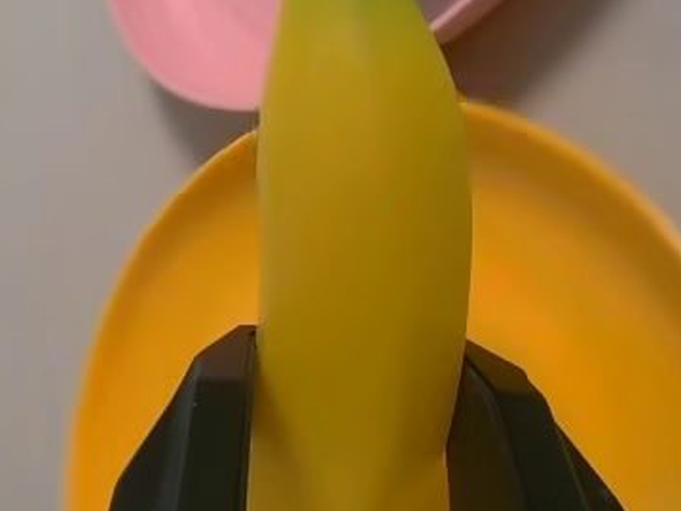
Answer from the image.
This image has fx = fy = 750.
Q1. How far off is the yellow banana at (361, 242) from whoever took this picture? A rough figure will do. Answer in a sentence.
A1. In camera coordinates, the yellow banana at (361, 242) has a depth of 10 centimetres.

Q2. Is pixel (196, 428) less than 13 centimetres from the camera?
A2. yep

